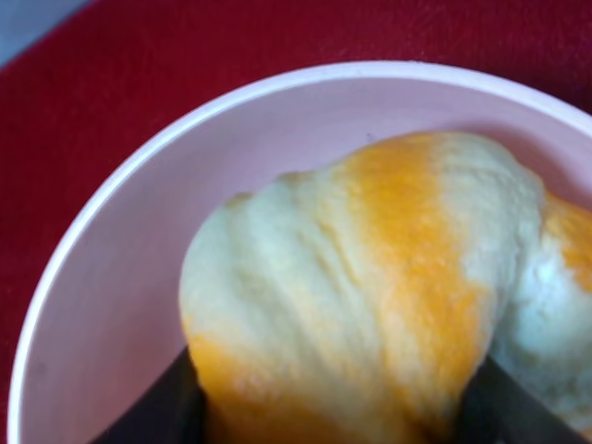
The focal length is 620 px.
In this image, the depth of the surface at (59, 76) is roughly 21.4cm.
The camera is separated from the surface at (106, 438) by 8.5cm.
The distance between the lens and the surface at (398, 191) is 10.3cm.
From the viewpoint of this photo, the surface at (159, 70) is 20.6cm away.
